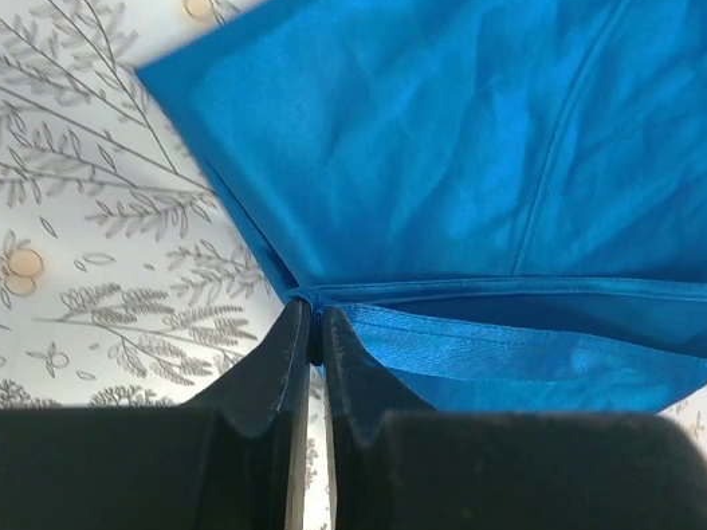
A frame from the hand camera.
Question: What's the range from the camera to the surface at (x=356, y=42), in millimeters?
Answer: Depth: 172 millimeters.

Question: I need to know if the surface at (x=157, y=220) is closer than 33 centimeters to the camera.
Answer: Yep

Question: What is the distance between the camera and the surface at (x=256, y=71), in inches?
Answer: About 6.4 inches from the camera.

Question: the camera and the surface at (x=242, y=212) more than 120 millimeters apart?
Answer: Yep

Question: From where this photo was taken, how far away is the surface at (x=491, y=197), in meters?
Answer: I'd say 0.216 meters.

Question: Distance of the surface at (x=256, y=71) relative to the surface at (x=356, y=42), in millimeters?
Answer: Straight line: 35 millimeters.

